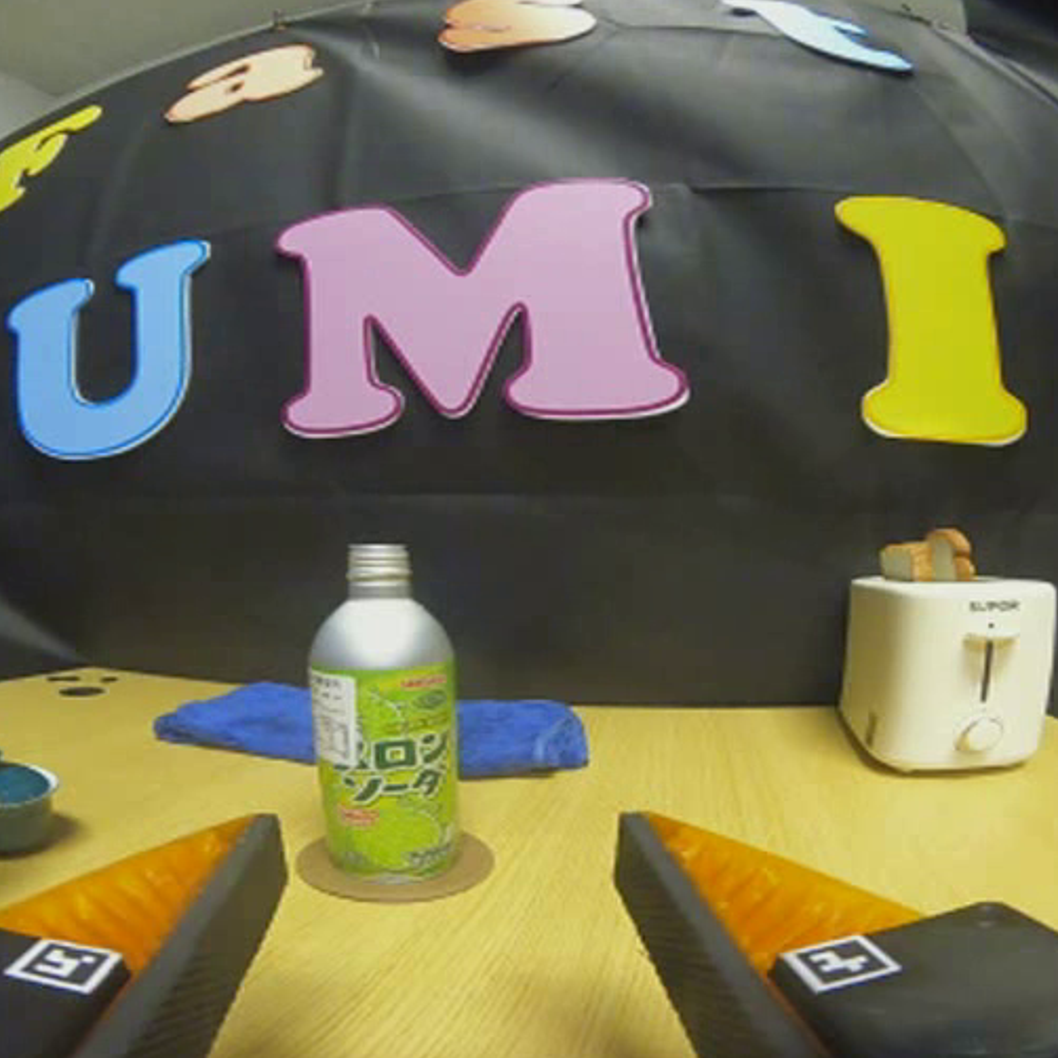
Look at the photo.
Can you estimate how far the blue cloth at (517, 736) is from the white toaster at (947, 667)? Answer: 32.5 centimetres
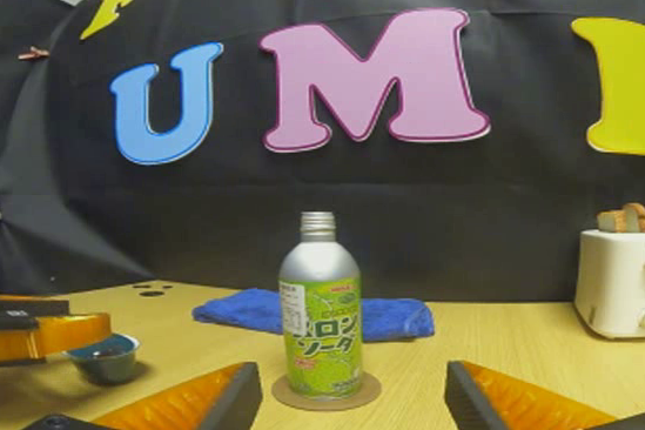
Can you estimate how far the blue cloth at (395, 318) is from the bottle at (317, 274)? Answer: 25.6 centimetres
